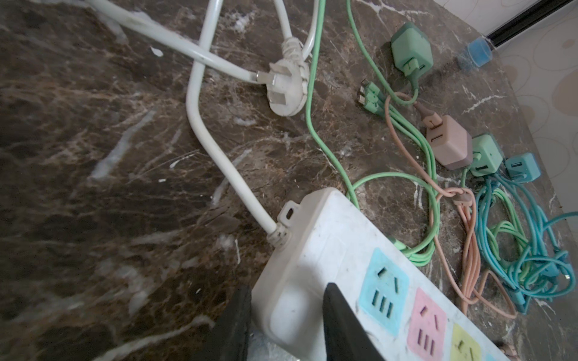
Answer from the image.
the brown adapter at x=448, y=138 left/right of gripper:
right
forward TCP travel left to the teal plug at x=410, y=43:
204 mm
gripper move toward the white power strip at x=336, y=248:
right by 27 mm, up by 10 mm and forward by 19 mm
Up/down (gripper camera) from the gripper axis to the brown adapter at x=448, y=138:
up
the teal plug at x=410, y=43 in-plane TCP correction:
right by 143 mm and up by 115 mm
